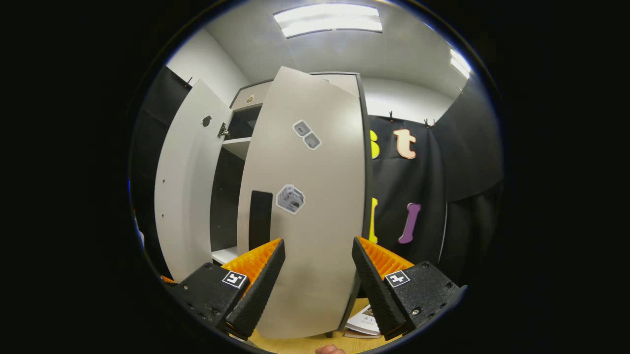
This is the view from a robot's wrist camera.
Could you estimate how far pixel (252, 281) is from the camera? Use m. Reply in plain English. Along the camera's viewing axis, pixel (252, 281) is 0.071 meters out.
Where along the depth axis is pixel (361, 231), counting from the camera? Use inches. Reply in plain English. Pixel (361, 231) lies at roughly 10.5 inches from the camera.
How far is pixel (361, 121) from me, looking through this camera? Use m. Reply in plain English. Pixel (361, 121) sits 0.292 meters from the camera.
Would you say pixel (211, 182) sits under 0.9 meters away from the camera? yes
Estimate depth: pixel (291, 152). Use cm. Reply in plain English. The distance between the lens and pixel (291, 152) is 27.8 centimeters.
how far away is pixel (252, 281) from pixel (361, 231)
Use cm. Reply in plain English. Straight-line distance, pixel (361, 231) to pixel (252, 281): 23.6 centimeters.
